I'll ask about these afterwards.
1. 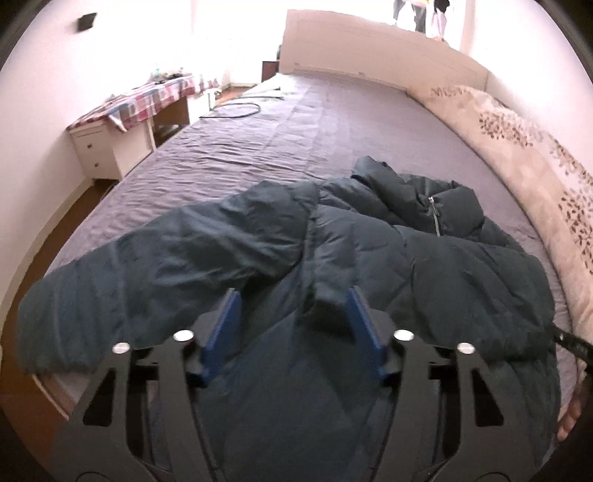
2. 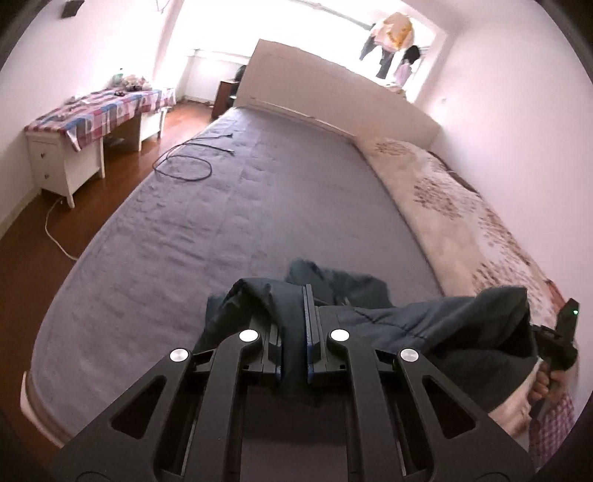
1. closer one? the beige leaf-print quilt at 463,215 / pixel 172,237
Pixel 172,237 is nearer.
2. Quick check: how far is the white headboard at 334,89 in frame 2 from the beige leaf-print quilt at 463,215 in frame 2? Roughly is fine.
Around 53 inches, point to point.
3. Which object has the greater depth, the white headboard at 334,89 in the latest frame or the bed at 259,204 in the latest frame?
The white headboard lies farther out.
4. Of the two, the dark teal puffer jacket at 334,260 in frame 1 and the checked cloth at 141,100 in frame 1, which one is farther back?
I think the checked cloth.
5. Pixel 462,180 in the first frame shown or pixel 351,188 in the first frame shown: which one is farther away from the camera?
Pixel 462,180 in the first frame shown is farther.
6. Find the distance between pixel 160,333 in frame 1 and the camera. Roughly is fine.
It's roughly 6 inches from the lens.
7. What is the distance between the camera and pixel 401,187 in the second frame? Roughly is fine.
Depth: 44 inches.
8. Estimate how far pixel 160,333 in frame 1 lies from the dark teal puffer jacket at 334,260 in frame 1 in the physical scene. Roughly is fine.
Straight line: 6 inches.
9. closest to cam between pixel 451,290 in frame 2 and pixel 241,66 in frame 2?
Pixel 451,290 in frame 2 is nearer the lens.
